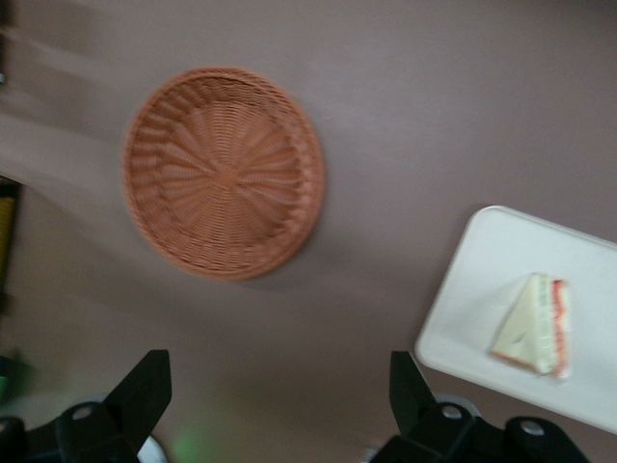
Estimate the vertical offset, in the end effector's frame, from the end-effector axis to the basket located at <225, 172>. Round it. 0.08 m up.
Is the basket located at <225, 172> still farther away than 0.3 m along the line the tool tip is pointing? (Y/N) Y.
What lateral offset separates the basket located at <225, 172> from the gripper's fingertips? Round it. 0.11 m to the left.
